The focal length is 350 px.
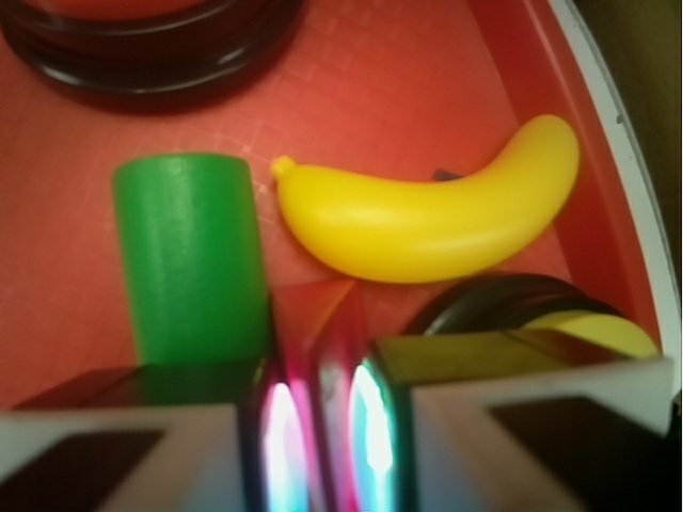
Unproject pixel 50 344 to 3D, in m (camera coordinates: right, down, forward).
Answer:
(-0.070, 0.021, 0.085)

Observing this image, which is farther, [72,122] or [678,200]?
[678,200]

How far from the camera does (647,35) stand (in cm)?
12.1

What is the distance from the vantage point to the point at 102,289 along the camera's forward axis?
88 millimetres

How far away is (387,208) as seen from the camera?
8.5 centimetres

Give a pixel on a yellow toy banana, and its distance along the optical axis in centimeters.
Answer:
[427, 220], 8.5 centimeters

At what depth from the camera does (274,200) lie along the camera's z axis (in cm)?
9.7

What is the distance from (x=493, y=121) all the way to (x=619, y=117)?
0.219 feet

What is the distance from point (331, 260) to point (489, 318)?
0.043m

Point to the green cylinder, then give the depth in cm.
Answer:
[191, 257], 6.9 cm

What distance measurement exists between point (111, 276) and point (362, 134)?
0.079 m

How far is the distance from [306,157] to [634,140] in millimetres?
137

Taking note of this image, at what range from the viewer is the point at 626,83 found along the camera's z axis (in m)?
0.131

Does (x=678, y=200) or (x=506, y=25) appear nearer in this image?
(x=506, y=25)

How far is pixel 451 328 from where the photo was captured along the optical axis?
0.303 feet

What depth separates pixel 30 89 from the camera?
84 millimetres

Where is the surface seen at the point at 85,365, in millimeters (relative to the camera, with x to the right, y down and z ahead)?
(-61, 27, 86)

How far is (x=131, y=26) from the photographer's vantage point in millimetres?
66

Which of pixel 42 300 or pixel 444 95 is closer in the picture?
pixel 42 300
